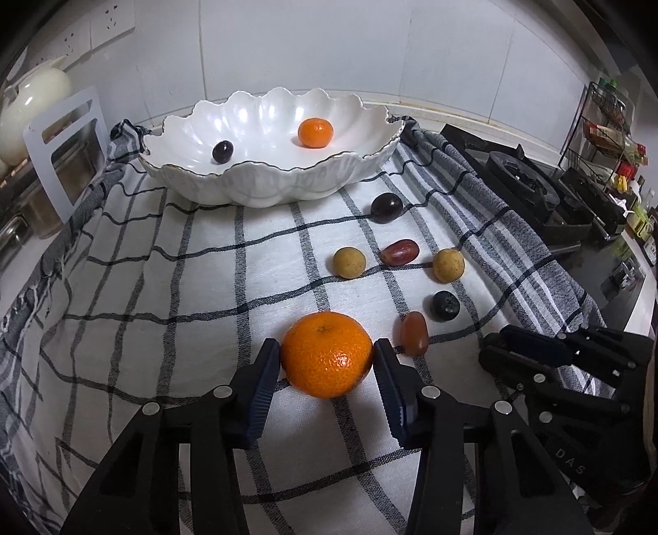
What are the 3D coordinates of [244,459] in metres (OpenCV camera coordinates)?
(-0.044, 0.096, 0.106)

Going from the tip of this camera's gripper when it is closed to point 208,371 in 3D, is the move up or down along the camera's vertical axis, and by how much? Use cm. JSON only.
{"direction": "down", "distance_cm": 2.0}

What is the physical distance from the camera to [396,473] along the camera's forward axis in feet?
0.34

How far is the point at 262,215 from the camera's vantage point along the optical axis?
21.9cm

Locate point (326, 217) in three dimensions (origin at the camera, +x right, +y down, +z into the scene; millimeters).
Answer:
(1, -55, 222)

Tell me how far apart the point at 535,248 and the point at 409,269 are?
0.431 feet

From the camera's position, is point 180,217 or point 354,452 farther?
point 180,217

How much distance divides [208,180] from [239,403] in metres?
0.15

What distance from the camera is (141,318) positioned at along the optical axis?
5.83 inches

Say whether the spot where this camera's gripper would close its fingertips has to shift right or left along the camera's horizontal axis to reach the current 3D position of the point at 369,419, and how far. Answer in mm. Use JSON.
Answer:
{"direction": "right", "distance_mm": 25}

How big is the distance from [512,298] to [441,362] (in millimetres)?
85

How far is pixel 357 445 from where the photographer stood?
0.12m

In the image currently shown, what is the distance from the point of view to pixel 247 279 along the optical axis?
0.18m

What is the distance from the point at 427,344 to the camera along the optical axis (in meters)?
0.14

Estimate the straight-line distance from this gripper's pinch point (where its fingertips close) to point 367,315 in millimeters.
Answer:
45

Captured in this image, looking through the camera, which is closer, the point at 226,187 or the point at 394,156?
the point at 226,187

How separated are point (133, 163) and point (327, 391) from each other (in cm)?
39.8

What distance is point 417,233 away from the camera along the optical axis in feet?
0.70

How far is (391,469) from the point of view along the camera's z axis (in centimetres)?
10.6

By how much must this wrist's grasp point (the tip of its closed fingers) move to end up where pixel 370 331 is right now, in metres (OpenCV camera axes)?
(0.028, -0.002, 0.027)

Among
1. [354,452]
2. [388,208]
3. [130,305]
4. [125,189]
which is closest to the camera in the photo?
[354,452]

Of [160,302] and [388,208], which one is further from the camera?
[388,208]

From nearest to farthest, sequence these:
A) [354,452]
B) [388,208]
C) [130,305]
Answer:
[354,452], [130,305], [388,208]

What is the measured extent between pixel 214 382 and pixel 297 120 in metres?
0.36

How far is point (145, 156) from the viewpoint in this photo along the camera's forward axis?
169mm

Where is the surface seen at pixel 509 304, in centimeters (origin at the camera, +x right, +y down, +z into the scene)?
(14.8, 2.0, 16.4)

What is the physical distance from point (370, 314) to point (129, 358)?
17.2 centimetres
